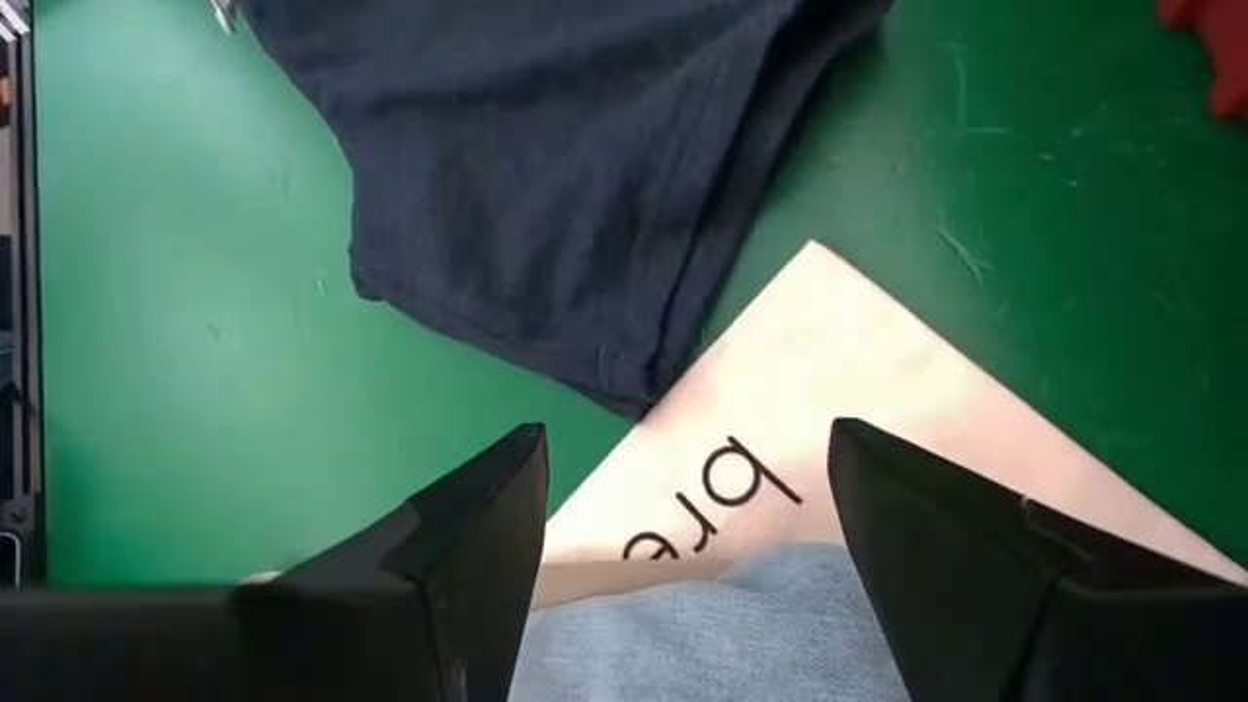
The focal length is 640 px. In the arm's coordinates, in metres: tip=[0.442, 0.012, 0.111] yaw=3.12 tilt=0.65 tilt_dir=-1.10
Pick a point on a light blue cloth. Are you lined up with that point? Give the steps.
Light blue cloth: at (765, 634)
Going straight down, the gripper lands at: (766, 472)
Offset right in the image ≈ 0.005 m
Offset up in the image ≈ -0.039 m
Image right, in the arm's axes = (cos(yaw), sin(yaw)) = (cos(3.12), sin(3.12)) = (-1.000, 0.022)
Image up, in the arm's axes = (-sin(yaw), cos(yaw)) = (-0.022, -1.000)
Move = offset right * image right + offset up * image up = 0.005 * (-1.000, 0.022) + (-0.039) * (-0.022, -1.000) = (-0.004, 0.039) m
Target = tip + move = (0.442, 0.012) + (-0.004, 0.039) = (0.438, 0.051) m
Length of the move = sqrt((-0.004)^2 + 0.039^2) = 0.039 m
Lined up (within 0.02 m)? 0.039 >= 0.02, so no
